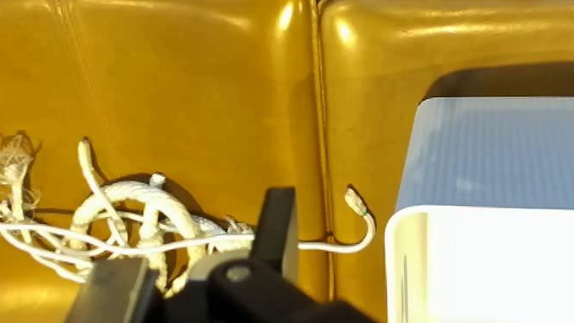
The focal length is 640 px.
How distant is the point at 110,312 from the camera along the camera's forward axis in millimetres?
105

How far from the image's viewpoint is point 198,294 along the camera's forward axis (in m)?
0.120

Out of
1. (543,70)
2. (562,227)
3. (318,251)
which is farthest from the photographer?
(318,251)

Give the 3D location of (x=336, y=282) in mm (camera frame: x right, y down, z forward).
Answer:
(52, 124, 654)

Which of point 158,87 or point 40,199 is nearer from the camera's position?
point 158,87

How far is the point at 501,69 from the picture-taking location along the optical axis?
49.5cm

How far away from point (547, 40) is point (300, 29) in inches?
7.71

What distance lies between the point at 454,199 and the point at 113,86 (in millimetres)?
340

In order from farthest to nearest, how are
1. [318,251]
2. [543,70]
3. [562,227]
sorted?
[318,251] > [562,227] > [543,70]

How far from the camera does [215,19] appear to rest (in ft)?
1.722

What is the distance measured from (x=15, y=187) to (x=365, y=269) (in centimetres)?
36.0

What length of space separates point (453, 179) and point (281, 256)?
1.004ft

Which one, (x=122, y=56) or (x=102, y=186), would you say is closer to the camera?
(x=122, y=56)

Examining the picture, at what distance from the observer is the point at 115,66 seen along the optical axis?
578mm

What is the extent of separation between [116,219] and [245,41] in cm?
24.6

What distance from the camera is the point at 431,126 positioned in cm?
47.6

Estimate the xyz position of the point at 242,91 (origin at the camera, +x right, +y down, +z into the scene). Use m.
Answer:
(-0.038, -0.061, 0.558)

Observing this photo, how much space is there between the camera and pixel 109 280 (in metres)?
0.114

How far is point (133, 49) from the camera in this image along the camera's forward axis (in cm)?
56.4

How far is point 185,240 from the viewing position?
24.98 inches

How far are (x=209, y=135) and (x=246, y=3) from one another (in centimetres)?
13.8

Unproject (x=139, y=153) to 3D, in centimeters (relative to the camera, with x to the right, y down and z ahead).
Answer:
(-14.0, -0.8, 63.1)

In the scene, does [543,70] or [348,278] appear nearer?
[543,70]
